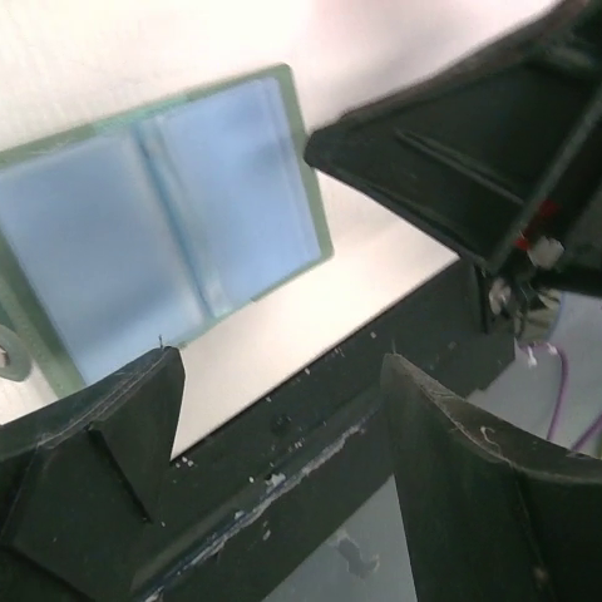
> With a tolerance of 2.8 cm, is the gripper pointed at the grey-green bifold card holder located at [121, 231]? Format: JSON
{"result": false}
> Along the approach direction, how far must the gripper still advance to reach the grey-green bifold card holder (centimeters)? Format: JSON
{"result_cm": 6.6}
